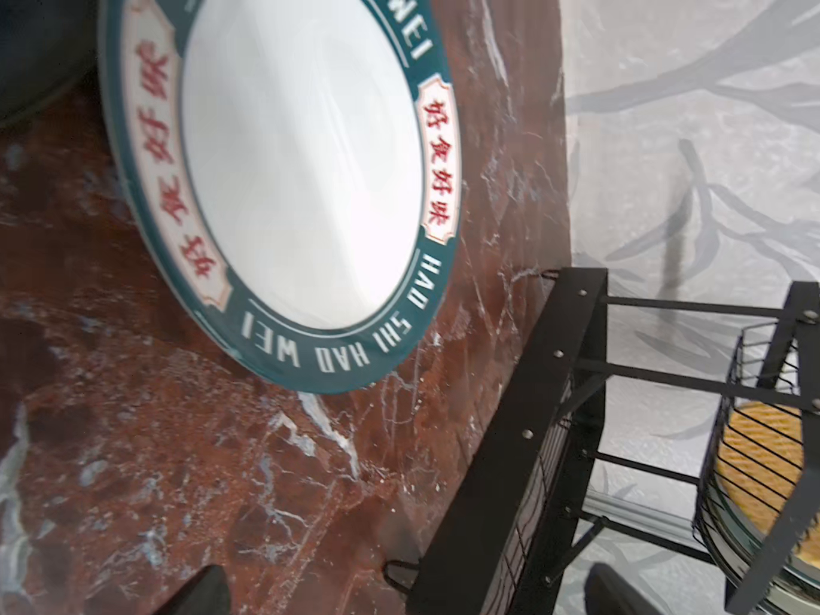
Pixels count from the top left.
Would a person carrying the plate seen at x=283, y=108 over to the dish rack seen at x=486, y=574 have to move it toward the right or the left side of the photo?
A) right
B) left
A) right
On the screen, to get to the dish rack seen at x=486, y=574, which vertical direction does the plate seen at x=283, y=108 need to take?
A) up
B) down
B) down
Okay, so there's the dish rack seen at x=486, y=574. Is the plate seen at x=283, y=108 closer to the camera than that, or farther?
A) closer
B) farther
A) closer
